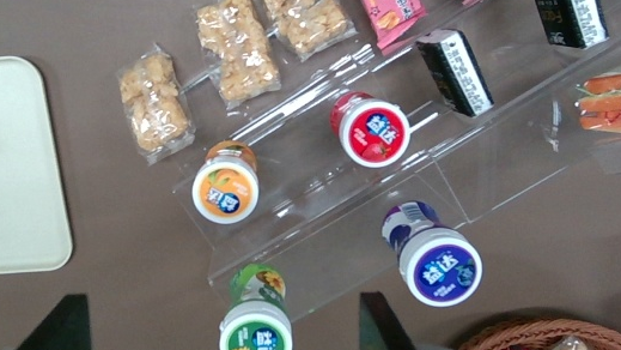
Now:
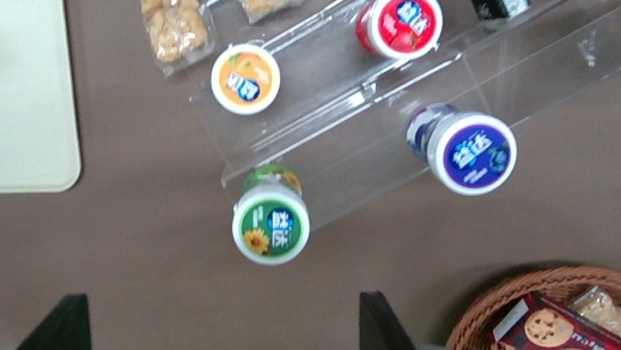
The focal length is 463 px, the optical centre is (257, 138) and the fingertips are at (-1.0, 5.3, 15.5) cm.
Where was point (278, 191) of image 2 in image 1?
[260, 311]
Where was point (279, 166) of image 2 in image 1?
[262, 265]
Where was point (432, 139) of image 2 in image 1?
[403, 255]
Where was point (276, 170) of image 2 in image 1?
[260, 273]
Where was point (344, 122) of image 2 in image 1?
[322, 220]
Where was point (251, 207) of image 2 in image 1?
[236, 329]
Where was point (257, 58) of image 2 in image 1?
[236, 173]
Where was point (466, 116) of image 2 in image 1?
[433, 238]
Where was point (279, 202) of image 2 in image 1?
[262, 322]
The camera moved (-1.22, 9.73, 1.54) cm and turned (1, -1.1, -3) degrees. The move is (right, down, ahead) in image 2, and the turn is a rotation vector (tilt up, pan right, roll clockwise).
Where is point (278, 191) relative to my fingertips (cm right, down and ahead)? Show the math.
Match in image 1: (260, 311)
Lens distortion: small
Without the rotation = (260, 311) rotated by (-1, 1.1, 3) degrees = (260, 320)
Parallax in y = 320 - 191 = 129 px
Pixels from centre = 320 - 138 = 182 px
Depth = (focal length * move down - pixels from centre * move ahead) / parallax = (463 * 9.73 - 182 * 1.54) / 129 = (4504.99 - 280.28) / 129 = 4224.71 / 129 = 32.7 cm
Right of the camera = (x - centre x) * depth / focal length = (278 - 257) * 32.7 / 463 = 1.5 cm
Down from the camera = (y - centre y) * depth / focal length = (191 - 138) * 32.7 / 463 = 3.7 cm
From the fingertips = (right, down, depth) - fingertips = (1.5, 3.7, 32.7) - (-1.0, 5.3, 15.5) = (2.5, -1.6, 17.2) cm
Between the fingers? no
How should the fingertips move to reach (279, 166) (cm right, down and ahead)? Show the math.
Match in image 1: (262, 265)
Lens distortion: small
Without the rotation = (262, 265) rotated by (-1, 1.1, 3) degrees = (264, 274)
Parallax in y = 274 - 166 = 108 px
Pixels from centre = 274 - 138 = 136 px
Depth = (focal length * move down - pixels from centre * move ahead) / parallax = (463 * 9.73 - 136 * 1.54) / 108 = (4504.99 - 209.44) / 108 = 4295.55 / 108 = 39.8 cm
Right of the camera = (x - centre x) * depth / focal length = (279 - 257) * 39.8 / 463 = 1.9 cm
Down from the camera = (y - centre y) * depth / focal length = (166 - 138) * 39.8 / 463 = 2.4 cm
From the fingertips = (right, down, depth) - fingertips = (1.9, 2.4, 39.8) - (-1.0, 5.3, 15.5) = (2.9, -2.9, 24.3) cm
Between the fingers? no
